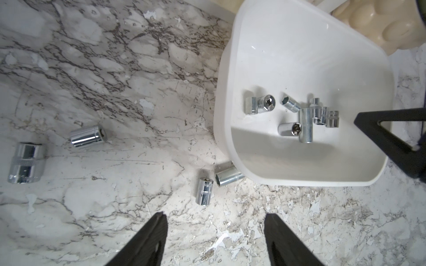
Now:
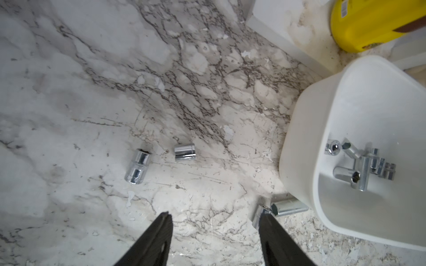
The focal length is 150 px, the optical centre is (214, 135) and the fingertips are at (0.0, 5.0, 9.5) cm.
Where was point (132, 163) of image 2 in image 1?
[14, 159]
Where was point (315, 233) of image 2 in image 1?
[271, 195]
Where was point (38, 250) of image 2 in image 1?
out of view
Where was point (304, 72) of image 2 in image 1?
[227, 29]
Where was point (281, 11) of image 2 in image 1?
out of view
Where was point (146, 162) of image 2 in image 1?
[37, 156]
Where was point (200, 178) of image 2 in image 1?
[122, 163]
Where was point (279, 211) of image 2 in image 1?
[220, 180]
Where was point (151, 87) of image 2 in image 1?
[28, 66]
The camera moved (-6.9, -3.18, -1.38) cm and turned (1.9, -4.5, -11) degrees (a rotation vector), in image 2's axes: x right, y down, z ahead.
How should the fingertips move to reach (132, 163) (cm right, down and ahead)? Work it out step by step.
Match in image 1: (14, 159)
Lens distortion: small
With the camera's turn undone = (14, 159) rotated by (-1.9, 4.5, 11) degrees = (42, 128)
Disparity in x = 42 − 132 = -90 px
Pixels from centre = 42 − 214 = -172 px
Depth = (focal length × move right − pixels from centre × move ahead) ÷ disparity = (150 × (-6.9) − (-172) × (-1.38)) ÷ (-90) = (-1035 − 237.36) ÷ (-90) = -1272.36 ÷ (-90) = 14.1 cm
Right of the camera ≈ -7.7 cm
Down from the camera ≈ 2.5 cm
Offset = (right, down, depth) − fingertips = (-7.7, 2.5, 14.1) − (0.0, 5.0, 9.5) = (-7.7, -2.5, 4.6) cm
Would closing now pinch that exact spot? no
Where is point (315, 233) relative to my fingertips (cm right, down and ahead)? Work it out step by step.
Match in image 1: (271, 195)
Lens distortion: small
With the camera's turn undone = (271, 195) rotated by (-1.9, 4.5, 11) degrees = (272, 214)
Disparity in x = 272 − 315 = -43 px
Pixels from centre = 272 − 214 = 58 px
Depth = (focal length × move right − pixels from centre × move ahead) ÷ disparity = (150 × (-6.9) − 58 × (-1.38)) ÷ (-43) = (-1035 − (-80.04)) ÷ (-43) = -954.96 ÷ (-43) = 22.2 cm
Right of the camera ≈ 14.9 cm
Down from the camera ≈ 13.6 cm
Offset = (right, down, depth) − fingertips = (14.9, 13.6, 22.2) − (0.0, 5.0, 9.5) = (14.9, 8.6, 12.7) cm
Would closing now pinch that exact spot? no
